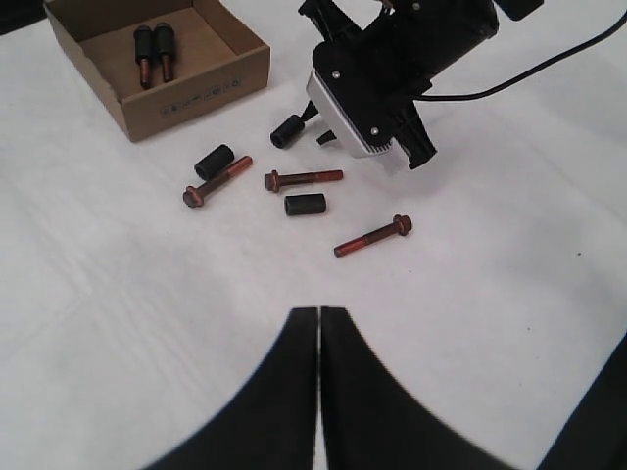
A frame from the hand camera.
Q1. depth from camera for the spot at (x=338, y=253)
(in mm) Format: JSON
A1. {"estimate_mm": 402}

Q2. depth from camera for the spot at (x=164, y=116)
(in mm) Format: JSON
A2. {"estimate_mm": 435}

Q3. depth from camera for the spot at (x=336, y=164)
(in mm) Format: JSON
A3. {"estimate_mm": 459}

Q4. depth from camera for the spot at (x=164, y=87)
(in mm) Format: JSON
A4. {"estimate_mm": 412}

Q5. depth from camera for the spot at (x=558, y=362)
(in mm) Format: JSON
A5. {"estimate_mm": 382}

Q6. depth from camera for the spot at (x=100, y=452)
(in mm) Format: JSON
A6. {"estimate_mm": 311}

